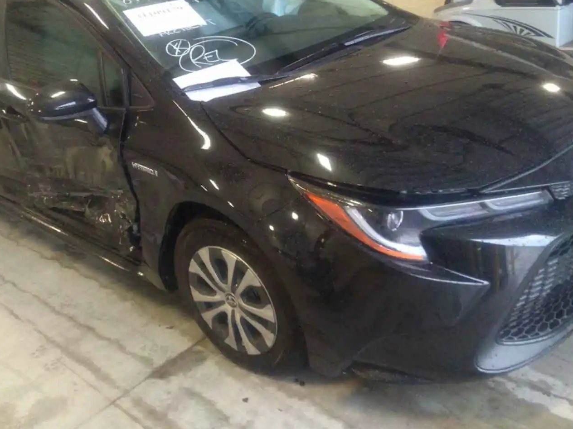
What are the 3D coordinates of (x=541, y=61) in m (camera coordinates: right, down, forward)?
(0.91, -0.55, 2.21)

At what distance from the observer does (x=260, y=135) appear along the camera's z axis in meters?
1.81

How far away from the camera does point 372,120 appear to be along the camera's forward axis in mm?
1791

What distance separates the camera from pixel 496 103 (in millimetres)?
1865

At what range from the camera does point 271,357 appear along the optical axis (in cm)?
203

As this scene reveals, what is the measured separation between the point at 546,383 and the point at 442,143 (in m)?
0.90

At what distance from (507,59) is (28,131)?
195cm

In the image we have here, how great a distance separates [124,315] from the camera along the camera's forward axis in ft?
8.68

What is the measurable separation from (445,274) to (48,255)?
2.37 meters

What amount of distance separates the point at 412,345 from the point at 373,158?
52cm

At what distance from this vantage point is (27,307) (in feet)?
9.19

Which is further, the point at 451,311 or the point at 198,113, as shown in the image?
the point at 198,113

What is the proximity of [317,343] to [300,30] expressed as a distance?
1271 mm

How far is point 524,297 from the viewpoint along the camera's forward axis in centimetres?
169

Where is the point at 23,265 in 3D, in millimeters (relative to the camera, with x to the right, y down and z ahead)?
(-1403, 276, 3164)

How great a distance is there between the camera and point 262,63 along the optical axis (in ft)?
7.25

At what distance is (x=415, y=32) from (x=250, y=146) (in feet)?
3.59

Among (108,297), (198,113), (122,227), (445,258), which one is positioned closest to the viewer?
(445,258)

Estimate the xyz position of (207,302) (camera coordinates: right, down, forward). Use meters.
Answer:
(-0.28, 0.31, 2.14)

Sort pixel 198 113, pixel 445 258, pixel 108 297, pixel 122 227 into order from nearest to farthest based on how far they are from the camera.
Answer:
pixel 445 258, pixel 198 113, pixel 122 227, pixel 108 297

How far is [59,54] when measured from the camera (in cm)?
237

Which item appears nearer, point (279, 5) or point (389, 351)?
point (389, 351)

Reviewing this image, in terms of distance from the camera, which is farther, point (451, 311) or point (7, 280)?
point (7, 280)
